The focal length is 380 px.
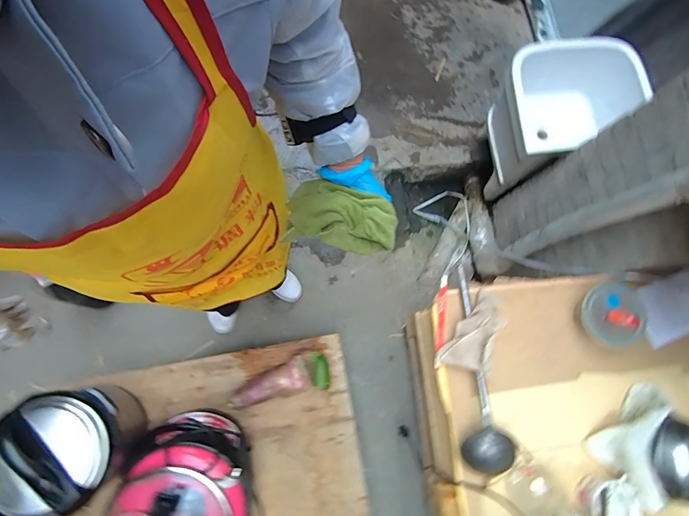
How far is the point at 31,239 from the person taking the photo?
0.741 feet

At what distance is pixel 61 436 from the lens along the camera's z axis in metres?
0.90

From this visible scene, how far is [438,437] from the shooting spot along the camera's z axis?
1.11 m

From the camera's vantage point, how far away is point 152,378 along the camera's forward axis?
3.978ft

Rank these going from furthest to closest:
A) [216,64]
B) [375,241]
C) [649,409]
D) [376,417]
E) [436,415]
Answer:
[376,417] > [436,415] > [649,409] > [375,241] > [216,64]

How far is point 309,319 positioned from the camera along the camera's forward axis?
1438 millimetres

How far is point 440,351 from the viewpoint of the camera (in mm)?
930

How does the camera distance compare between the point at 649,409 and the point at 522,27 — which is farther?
the point at 522,27

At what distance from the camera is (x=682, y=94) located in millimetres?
809

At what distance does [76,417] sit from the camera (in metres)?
0.93

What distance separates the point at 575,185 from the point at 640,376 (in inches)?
20.96

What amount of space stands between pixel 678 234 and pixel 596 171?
27.5 centimetres

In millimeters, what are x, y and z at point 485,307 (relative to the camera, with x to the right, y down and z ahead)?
(345, 122, 932)

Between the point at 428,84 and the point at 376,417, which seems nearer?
the point at 376,417

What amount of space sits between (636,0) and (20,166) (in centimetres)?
194.9

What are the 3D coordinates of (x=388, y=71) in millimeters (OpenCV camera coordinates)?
(187, -795, 1605)

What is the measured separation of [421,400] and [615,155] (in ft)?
2.88

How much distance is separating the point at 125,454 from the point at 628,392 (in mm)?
1326

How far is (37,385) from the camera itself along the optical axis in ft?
4.39

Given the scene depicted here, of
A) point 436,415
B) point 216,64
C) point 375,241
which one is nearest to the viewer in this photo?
point 216,64

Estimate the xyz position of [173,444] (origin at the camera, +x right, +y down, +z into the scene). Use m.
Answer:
(-0.470, 0.514, 1.051)

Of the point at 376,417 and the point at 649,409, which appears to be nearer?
the point at 649,409

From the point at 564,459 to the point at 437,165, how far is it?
1074 millimetres
